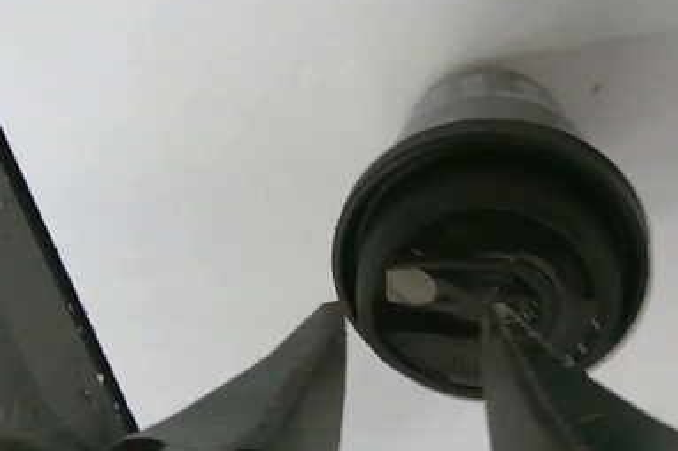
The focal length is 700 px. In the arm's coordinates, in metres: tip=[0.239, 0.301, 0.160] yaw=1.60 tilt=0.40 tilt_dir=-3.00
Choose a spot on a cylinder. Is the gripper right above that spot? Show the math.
Cylinder: pixel (491, 211)
Spot straight below the gripper: (421, 236)
Offset right in the image: about 0.017 m
Offset up in the image: about 0.008 m
Image right, in the arm's axes = (cos(yaw), sin(yaw)) = (cos(1.60), sin(1.60)) = (-0.029, 1.000)
Image up, in the arm's axes = (-sin(yaw), cos(yaw)) = (-1.000, -0.029)
Move = offset right * image right + offset up * image up = 0.017 * (-0.029, 1.000) + 0.008 * (-1.000, -0.029) = (-0.008, 0.017) m
Target = tip + move = (0.239, 0.301) + (-0.008, 0.017) = (0.231, 0.318) m
Distance to move = sqrt((-0.008)^2 + 0.017^2) = 0.019 m
Lined up (within 0.02 m)? 0.019 < 0.02, so yes
